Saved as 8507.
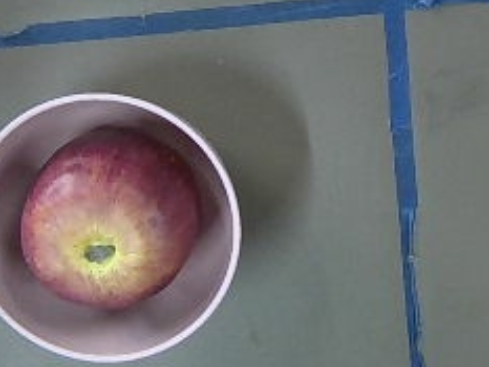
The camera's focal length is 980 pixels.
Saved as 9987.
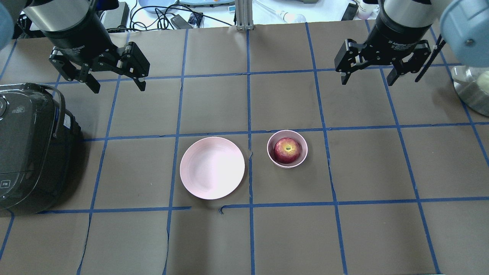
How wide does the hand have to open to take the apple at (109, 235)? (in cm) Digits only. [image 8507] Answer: 7.2
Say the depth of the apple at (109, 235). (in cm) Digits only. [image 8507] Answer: 40.7
